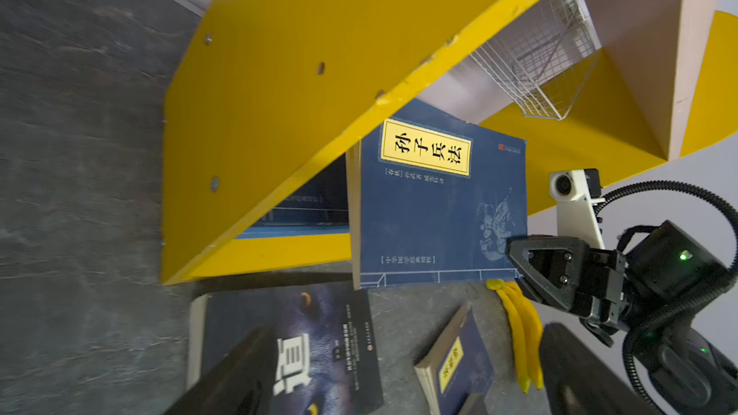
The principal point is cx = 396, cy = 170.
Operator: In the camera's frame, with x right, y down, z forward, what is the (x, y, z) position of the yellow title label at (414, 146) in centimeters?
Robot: (0.9, -1.7, 24.2)
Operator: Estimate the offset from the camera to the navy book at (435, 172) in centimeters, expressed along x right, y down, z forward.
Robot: (2.7, 0.2, 25.1)
